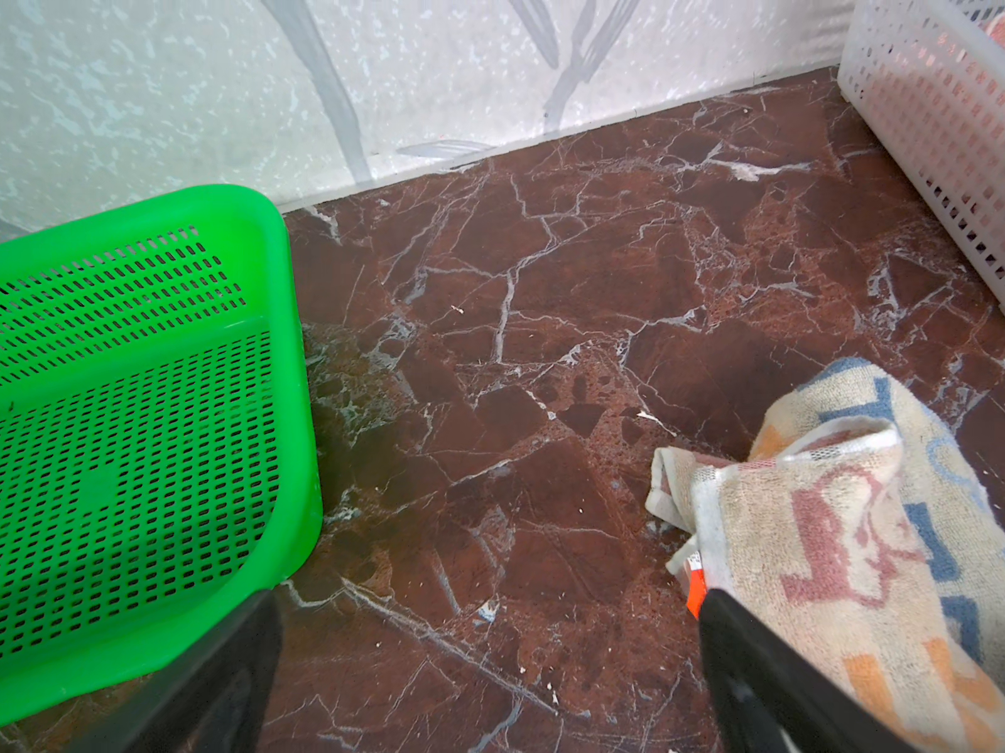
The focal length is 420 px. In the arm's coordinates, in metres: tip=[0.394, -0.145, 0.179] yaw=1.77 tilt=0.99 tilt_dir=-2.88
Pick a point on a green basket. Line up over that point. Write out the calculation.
Green basket: at (104, 487)
Spot straight below the gripper: (513, 628)
Gap right in the picture: about -0.282 m
Gap up in the picture: about 0.083 m
Picture right, in the arm's axes = (cos(yaw), sin(yaw)) = (cos(1.77), sin(1.77)) = (-0.198, 0.980)
Picture up, in the arm's axes = (-sin(yaw), cos(yaw)) = (-0.980, -0.198)
Move = gap right * picture right + gap up * picture up = -0.282 * (-0.198, 0.980) + 0.083 * (-0.980, -0.198) = (-0.026, -0.293) m
New position = tip + move = (0.394, -0.145) + (-0.026, -0.293) = (0.368, -0.438) m
Length of the move = sqrt((-0.026)^2 + (-0.293)^2) = 0.294 m
Already lined up (within 0.02 m)? 0.294 >= 0.02, so no
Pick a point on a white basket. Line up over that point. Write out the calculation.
White basket: at (988, 145)
Spot straight below the gripper: (513, 628)
Gap right in the picture: about 0.317 m
Gap up in the picture: about 0.248 m
Picture right, in the arm's axes = (cos(yaw), sin(yaw)) = (cos(1.77), sin(1.77)) = (-0.198, 0.980)
Picture up, in the arm's axes = (-sin(yaw), cos(yaw)) = (-0.980, -0.198)
Move = gap right * picture right + gap up * picture up = 0.317 * (-0.198, 0.980) + 0.248 * (-0.980, -0.198) = (-0.306, 0.262) m
New position = tip + move = (0.394, -0.145) + (-0.306, 0.262) = (0.088, 0.117) m
Length of the move = sqrt((-0.306)^2 + 0.262^2) = 0.403 m
Already lined up (within 0.02 m)? 0.403 >= 0.02, so no
